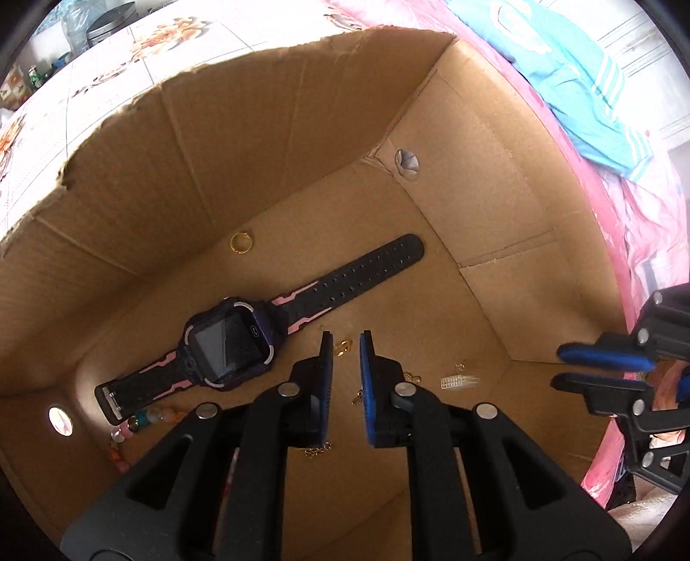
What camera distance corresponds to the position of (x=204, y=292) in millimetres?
129

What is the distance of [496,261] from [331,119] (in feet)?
0.416

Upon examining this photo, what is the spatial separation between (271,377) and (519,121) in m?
0.178

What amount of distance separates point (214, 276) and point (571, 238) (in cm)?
18.9

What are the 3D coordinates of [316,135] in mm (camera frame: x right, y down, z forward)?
(-14, -62, 106)

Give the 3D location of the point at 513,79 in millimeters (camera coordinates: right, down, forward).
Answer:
(73, -86, 75)

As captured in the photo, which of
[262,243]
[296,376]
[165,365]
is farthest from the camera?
[262,243]

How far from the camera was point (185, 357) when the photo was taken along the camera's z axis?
11.1 centimetres

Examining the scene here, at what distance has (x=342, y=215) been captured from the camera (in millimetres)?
162

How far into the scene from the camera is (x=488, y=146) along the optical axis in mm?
108

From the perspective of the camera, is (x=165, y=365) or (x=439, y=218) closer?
(x=165, y=365)

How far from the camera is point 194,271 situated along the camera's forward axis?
0.128 metres

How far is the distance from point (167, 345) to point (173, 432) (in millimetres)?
81

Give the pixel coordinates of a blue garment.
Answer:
[573, 86]

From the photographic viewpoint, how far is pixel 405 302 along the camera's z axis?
0.165 meters

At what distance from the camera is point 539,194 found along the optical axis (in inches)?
3.94

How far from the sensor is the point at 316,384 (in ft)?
0.264

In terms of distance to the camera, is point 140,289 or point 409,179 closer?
point 140,289
